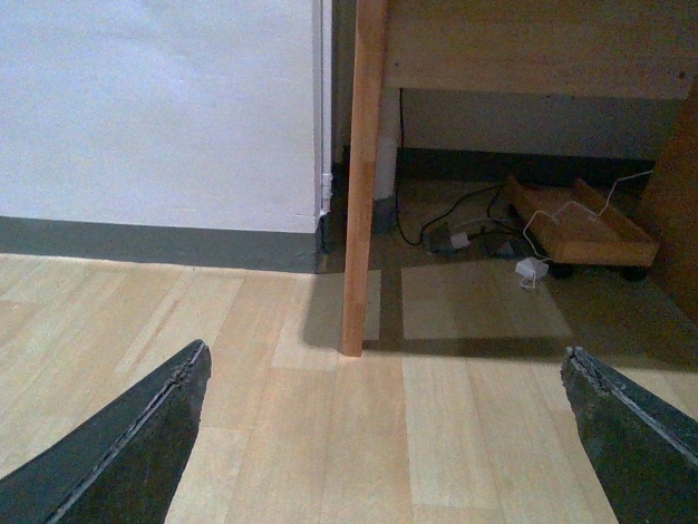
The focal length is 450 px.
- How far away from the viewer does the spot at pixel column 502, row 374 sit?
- about 81.6 centimeters
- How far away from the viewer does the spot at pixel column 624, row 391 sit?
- about 8.3 centimeters
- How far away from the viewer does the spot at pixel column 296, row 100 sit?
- about 93.8 centimeters
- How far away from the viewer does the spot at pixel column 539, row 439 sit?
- about 69.1 centimeters
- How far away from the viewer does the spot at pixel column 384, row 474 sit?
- about 63.9 centimeters
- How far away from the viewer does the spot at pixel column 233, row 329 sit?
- about 90.0 centimeters
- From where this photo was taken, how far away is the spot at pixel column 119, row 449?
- about 6.7 centimeters
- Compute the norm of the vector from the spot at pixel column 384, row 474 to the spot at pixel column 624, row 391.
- about 62.4 centimeters
